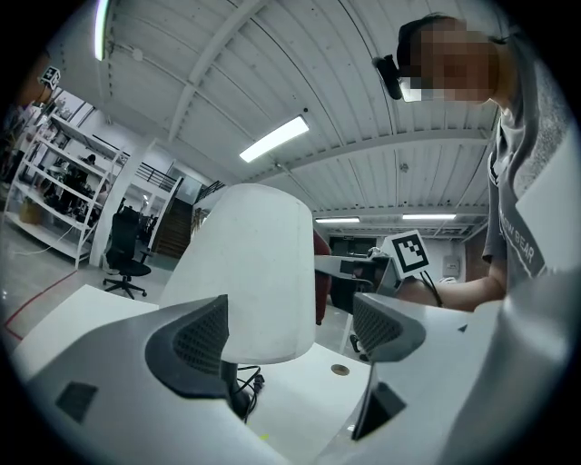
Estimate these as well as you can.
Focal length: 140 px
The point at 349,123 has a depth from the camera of 1.449 meters.
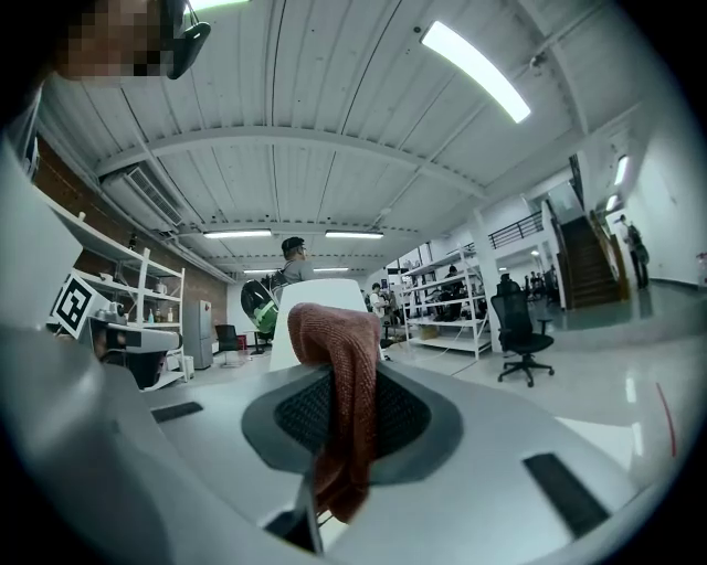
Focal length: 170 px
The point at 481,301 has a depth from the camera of 2.933 meters.
